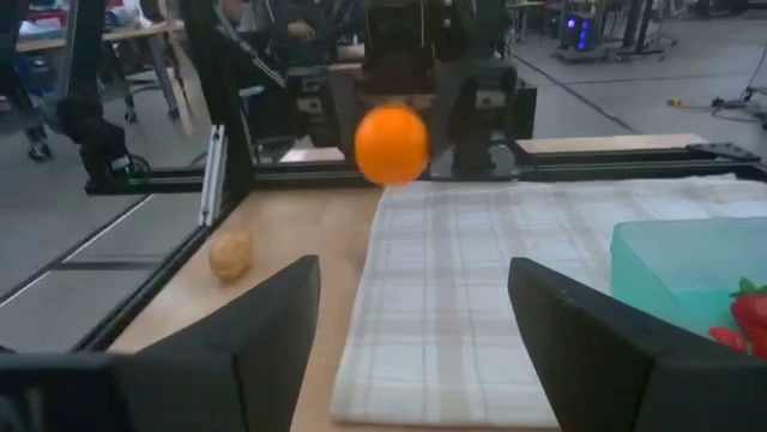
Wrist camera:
To have my jaws aim straight at the orange ribbed toy fruit at (390, 137), which way in my camera view: up or down?
Up, as the camera sees it.
How far sideways must you move the gripper to be aligned with the orange ribbed toy fruit at (390, 137) in mm?
Close to 5 mm to the left.
From this vantage point, how far off is the orange ribbed toy fruit at (390, 137) in mm?
About 254 mm from the camera.
